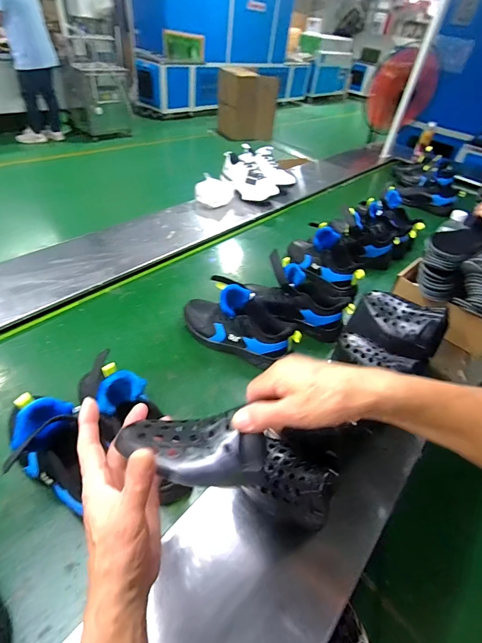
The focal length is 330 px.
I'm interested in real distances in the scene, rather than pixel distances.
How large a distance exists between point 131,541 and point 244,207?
126.5cm

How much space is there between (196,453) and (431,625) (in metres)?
1.269

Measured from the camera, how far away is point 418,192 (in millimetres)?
1713

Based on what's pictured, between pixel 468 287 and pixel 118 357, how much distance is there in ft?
2.645

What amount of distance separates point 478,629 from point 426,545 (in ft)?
0.751

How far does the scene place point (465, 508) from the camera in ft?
3.877

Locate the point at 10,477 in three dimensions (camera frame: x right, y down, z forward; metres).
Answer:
(-0.360, 0.244, 0.517)

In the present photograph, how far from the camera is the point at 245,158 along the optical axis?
1.373 meters

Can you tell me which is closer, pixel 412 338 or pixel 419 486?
pixel 412 338

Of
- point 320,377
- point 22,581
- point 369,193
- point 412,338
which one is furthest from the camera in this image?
point 369,193

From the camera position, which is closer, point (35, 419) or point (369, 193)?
point (35, 419)

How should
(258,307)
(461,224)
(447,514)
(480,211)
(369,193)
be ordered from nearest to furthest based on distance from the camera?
(258,307), (461,224), (447,514), (480,211), (369,193)

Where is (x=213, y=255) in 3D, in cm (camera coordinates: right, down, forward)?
(-8.9, -21.3, 107.3)

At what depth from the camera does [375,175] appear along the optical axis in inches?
82.76

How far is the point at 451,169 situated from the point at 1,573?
244.9 cm

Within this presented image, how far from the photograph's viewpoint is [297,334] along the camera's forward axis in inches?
27.70

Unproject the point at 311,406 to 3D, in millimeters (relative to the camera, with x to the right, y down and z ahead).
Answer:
(62, 74, 290)

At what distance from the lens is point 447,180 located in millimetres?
1867

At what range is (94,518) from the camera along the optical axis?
27.9 cm

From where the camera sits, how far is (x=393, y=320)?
25.11 inches

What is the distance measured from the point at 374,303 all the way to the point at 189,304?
42.2 centimetres

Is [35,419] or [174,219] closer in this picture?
[35,419]

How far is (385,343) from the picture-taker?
0.654 m
